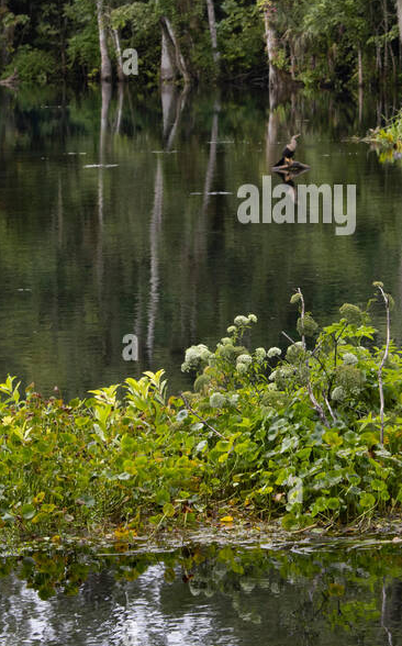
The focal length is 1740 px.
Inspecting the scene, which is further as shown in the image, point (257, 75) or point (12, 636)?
point (257, 75)

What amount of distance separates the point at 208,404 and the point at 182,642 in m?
2.40

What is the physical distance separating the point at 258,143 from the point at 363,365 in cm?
2673

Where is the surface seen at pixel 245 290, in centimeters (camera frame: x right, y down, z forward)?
(44, -32, 1721)

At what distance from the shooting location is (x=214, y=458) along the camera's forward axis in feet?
32.7

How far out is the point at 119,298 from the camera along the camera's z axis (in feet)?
56.0

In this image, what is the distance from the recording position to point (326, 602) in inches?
338

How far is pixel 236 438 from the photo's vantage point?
10005 mm

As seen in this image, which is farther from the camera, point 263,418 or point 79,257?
point 79,257

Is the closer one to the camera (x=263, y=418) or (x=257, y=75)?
(x=263, y=418)

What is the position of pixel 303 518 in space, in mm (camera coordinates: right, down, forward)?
(573, 1085, 9719)

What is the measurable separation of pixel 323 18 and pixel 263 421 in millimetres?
40359

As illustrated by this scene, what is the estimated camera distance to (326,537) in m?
9.68

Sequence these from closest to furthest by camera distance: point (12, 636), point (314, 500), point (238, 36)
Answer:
point (12, 636), point (314, 500), point (238, 36)

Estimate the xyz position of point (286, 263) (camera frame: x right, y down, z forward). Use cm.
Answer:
(95, -67, 1931)

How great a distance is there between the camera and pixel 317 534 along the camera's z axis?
381 inches

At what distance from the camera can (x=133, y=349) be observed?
46.6 ft

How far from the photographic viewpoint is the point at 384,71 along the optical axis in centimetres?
5460

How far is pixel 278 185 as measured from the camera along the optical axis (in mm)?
27972

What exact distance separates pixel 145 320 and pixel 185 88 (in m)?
43.7

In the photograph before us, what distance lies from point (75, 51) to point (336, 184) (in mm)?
37772

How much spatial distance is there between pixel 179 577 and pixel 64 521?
0.83m

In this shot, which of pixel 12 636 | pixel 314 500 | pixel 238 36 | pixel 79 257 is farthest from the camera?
pixel 238 36
